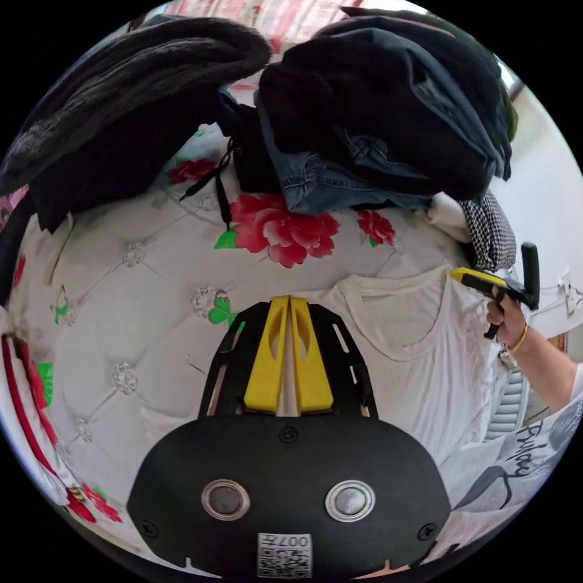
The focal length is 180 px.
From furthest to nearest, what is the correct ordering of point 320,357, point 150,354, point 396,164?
point 396,164 → point 150,354 → point 320,357

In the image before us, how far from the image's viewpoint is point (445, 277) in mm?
259

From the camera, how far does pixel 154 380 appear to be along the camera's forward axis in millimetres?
121

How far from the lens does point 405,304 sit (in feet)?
0.71

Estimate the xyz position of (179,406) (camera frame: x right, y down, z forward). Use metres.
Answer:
(-0.102, 0.102, 0.119)

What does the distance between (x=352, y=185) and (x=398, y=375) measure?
26.1cm

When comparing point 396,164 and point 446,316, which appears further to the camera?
point 446,316

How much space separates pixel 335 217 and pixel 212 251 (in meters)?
0.17

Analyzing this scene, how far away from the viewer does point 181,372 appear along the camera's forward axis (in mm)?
131

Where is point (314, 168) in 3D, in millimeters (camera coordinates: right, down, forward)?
(26, -143, 177)

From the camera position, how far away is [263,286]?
18.0cm

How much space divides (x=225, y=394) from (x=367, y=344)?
16.7cm

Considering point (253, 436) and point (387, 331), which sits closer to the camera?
point (253, 436)

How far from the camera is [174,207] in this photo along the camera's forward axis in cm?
18.6

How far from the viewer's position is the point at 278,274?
0.19 m

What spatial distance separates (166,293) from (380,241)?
0.29 m

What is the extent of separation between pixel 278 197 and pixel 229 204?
0.07m

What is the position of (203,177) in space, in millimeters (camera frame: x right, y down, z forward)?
(-127, -167, 209)

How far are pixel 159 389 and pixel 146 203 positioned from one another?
233 millimetres

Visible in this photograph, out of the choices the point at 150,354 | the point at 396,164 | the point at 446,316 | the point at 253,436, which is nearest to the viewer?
the point at 253,436

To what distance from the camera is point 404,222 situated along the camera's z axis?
29.7 cm

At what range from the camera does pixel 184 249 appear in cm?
17.1

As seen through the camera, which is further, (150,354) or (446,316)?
(446,316)
